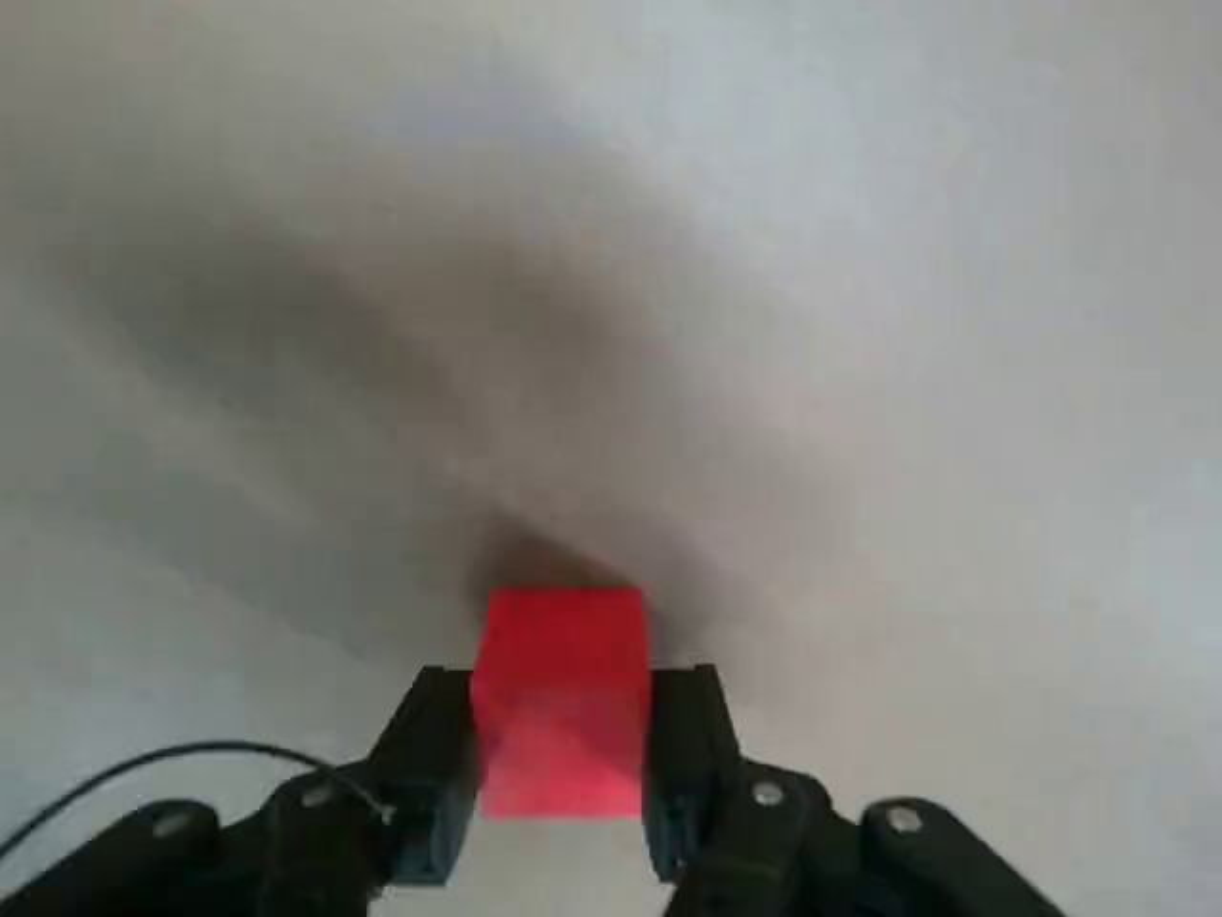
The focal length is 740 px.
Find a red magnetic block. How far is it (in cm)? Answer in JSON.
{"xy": [562, 669], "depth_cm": 13.1}
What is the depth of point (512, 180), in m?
0.14
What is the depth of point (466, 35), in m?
0.13
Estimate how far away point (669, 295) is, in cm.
14.9
